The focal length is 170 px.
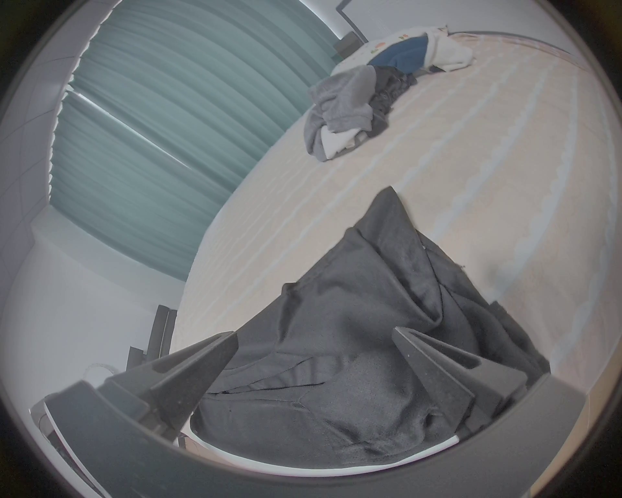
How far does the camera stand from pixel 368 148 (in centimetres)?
26.9

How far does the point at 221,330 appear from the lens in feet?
1.119

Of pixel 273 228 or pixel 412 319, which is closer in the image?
pixel 412 319

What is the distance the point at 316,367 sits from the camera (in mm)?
144

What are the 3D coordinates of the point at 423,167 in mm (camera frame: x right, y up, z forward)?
(141, 102, 173)

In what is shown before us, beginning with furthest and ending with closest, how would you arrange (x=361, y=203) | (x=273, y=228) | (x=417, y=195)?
(x=273, y=228) → (x=361, y=203) → (x=417, y=195)

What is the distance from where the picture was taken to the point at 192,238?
1.749 meters

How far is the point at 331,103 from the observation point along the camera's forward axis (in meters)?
0.272

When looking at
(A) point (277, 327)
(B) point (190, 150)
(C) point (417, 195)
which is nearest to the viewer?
(C) point (417, 195)

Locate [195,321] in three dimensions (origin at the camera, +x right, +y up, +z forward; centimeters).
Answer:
(-42.8, -26.6, 52.0)

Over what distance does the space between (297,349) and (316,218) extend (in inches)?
7.65

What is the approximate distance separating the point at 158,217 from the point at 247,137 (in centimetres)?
130.1

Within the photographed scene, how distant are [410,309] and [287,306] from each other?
0.139m

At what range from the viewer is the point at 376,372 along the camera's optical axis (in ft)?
0.354

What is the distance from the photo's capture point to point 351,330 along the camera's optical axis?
139 millimetres

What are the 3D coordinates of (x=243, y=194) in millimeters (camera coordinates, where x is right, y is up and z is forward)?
(-375, 307, 878)

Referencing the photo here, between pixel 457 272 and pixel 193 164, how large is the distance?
5.963 feet

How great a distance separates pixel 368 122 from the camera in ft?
0.807

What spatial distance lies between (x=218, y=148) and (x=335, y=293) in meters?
1.625

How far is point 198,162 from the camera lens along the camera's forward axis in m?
1.246

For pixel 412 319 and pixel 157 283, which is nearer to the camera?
pixel 412 319

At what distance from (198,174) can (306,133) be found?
1450mm

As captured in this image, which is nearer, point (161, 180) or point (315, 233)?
point (315, 233)
